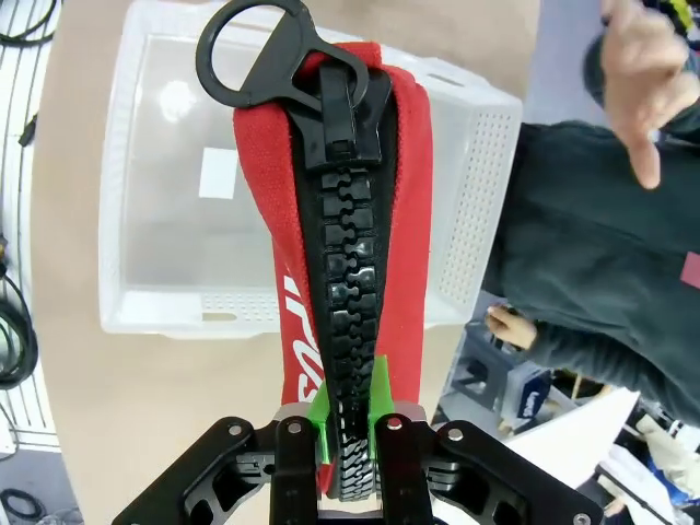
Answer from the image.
Query: How long is the white label at column 220, row 163 in actual size? Round it.
Result: about 5 cm
